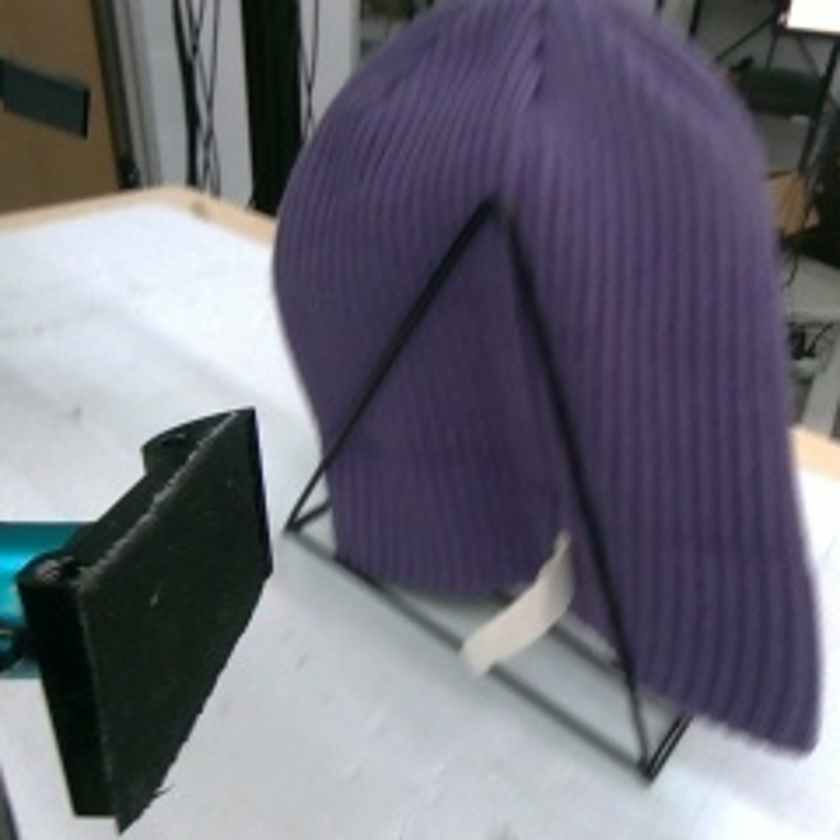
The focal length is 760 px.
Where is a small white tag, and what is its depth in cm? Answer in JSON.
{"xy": [530, 614], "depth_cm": 25.1}
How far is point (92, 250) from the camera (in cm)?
61.6
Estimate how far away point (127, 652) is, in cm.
6.7
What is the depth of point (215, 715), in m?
0.269
